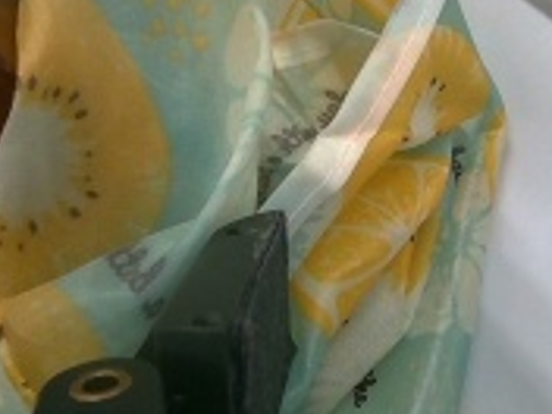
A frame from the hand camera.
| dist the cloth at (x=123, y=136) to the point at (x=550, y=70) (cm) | 12 |
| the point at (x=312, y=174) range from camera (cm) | 10 |
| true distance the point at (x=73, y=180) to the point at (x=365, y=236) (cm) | 5 |
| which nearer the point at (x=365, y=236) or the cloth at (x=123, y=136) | cloth at (x=123, y=136) |
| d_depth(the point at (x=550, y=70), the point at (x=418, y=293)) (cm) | 3 |
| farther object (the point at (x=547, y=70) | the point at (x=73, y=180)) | point at (x=547, y=70) |
